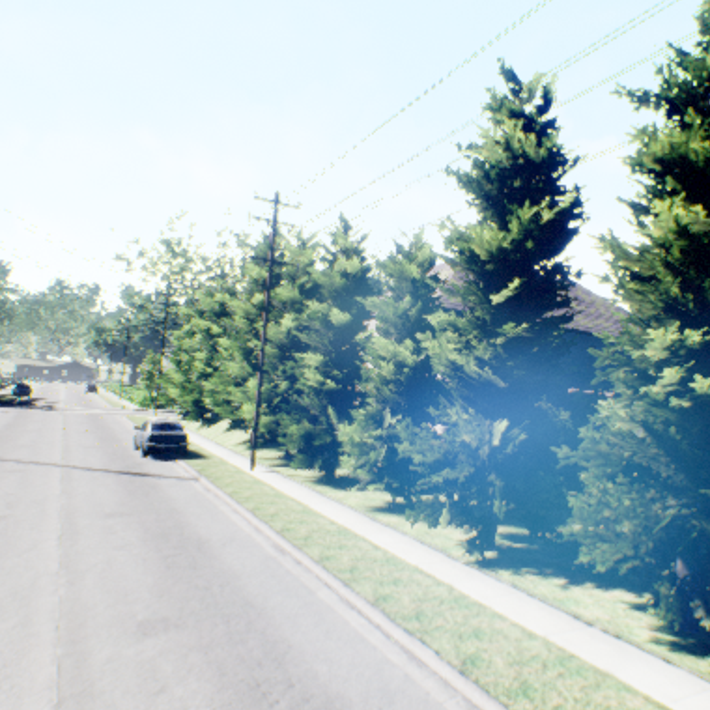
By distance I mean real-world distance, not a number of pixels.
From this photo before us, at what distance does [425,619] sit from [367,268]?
16918mm

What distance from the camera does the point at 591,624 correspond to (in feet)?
31.4

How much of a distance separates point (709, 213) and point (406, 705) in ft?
29.8

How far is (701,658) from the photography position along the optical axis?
8.56m

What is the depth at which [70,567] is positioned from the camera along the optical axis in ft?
39.6

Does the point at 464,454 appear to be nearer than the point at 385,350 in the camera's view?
Yes

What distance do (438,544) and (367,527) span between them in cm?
208

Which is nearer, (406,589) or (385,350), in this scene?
(406,589)

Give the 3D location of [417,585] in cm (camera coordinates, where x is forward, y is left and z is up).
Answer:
(1131, -125, -439)

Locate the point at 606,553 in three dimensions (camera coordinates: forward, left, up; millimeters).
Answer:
(9475, -4210, -3312)

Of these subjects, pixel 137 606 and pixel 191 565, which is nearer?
pixel 137 606

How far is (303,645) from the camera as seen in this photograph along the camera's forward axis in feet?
28.8

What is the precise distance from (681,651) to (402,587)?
4832mm

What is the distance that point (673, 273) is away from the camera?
31.8ft

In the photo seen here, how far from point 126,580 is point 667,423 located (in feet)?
32.6

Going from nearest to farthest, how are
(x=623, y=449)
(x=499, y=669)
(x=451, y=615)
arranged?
(x=499, y=669)
(x=451, y=615)
(x=623, y=449)

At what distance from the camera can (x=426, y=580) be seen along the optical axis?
1168 cm

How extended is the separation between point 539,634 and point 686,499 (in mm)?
3453

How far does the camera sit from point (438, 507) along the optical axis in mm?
14432

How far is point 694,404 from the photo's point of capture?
28.8 feet

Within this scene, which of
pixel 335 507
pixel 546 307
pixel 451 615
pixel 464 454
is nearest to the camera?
pixel 451 615

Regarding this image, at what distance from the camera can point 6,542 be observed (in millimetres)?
13586

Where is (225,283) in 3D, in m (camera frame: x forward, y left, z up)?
(43.21, 8.71, 5.02)
